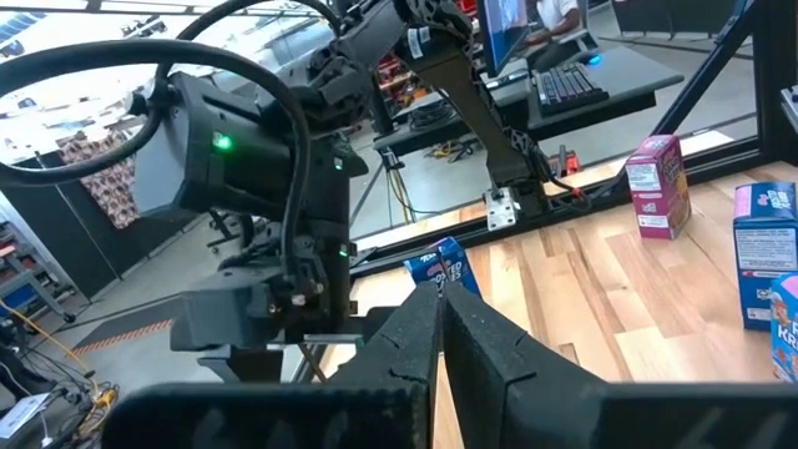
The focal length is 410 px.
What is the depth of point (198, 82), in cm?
21.8
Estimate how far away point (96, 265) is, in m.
4.833
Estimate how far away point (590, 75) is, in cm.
117.2
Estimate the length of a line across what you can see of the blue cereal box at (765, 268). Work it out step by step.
Physical size ≈ 13.7 cm
Edge pixels: (765, 182), (765, 329)
Apparent size = 329 - 182 = 147 px
